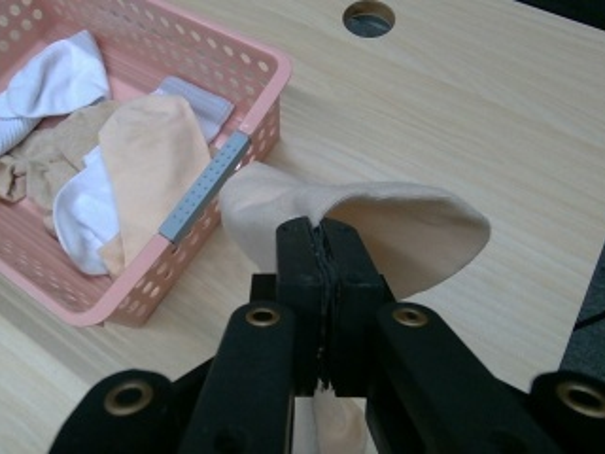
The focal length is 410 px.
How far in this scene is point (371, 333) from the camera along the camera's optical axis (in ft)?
0.250

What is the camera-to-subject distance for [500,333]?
28.7cm

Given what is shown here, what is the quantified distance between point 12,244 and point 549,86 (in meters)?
0.448

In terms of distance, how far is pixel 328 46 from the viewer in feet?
1.250

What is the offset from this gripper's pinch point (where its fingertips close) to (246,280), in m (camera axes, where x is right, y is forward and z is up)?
(-0.043, 0.185, -0.033)

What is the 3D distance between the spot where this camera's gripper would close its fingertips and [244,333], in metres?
0.048

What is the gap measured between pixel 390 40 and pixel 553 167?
17.7 centimetres

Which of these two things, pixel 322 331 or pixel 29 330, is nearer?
pixel 322 331

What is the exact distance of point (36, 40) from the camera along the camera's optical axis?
0.381 m

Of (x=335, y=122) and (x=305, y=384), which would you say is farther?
(x=335, y=122)

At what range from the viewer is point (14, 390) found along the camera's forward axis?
271 mm

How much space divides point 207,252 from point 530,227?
0.242m

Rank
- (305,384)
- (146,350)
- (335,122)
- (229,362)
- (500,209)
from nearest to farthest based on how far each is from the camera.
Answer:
1. (229,362)
2. (305,384)
3. (146,350)
4. (500,209)
5. (335,122)

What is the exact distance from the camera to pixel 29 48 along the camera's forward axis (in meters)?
0.379

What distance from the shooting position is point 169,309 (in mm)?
292

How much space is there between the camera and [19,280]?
0.214 meters

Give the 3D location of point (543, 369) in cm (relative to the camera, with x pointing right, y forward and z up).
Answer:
(15.8, 27.9, -9.4)

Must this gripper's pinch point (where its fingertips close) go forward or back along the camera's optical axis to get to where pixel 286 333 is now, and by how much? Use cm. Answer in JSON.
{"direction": "back", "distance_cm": 4.5}

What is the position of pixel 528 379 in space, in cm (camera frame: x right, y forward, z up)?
(14.7, 27.7, -10.0)

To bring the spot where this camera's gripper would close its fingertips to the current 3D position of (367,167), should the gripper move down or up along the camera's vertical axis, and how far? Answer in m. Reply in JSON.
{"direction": "up", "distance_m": 0.054}

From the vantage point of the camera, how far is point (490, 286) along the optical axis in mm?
299

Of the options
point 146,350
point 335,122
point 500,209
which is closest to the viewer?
point 146,350

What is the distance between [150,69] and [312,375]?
1.185ft

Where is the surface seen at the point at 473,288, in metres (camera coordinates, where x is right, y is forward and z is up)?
(0.121, 0.299, -0.044)

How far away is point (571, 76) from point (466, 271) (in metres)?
0.207

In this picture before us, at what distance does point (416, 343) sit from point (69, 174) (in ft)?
1.075
